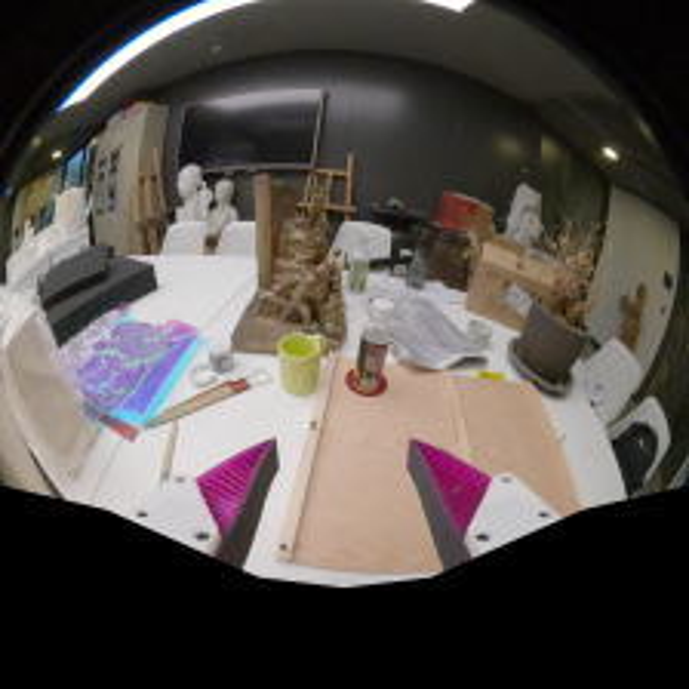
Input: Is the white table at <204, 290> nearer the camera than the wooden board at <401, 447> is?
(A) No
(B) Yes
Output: A
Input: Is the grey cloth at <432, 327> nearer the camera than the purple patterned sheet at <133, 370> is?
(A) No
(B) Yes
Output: A
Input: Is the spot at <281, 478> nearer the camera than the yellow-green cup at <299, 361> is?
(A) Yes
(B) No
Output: A
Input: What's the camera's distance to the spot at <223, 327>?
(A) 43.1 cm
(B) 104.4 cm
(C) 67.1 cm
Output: C
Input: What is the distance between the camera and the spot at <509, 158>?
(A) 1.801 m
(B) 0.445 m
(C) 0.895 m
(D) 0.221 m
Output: A
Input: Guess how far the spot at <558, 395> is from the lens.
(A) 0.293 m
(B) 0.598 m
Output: B
